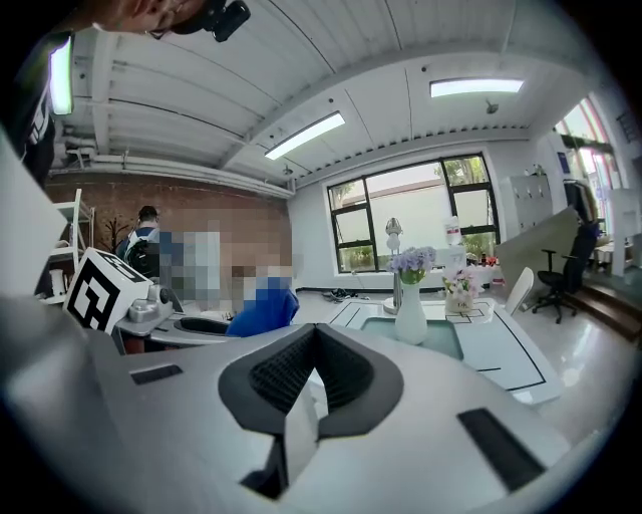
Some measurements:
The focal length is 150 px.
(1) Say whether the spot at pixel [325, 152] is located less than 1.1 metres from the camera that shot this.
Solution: No.
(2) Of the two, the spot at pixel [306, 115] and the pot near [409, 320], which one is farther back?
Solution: spot at pixel [306, 115]
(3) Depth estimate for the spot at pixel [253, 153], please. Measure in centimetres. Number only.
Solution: 225.6
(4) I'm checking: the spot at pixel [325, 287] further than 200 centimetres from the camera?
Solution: Yes.
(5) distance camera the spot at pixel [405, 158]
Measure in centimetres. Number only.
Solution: 244.8
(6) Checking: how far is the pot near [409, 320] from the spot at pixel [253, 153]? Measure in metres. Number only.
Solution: 3.054
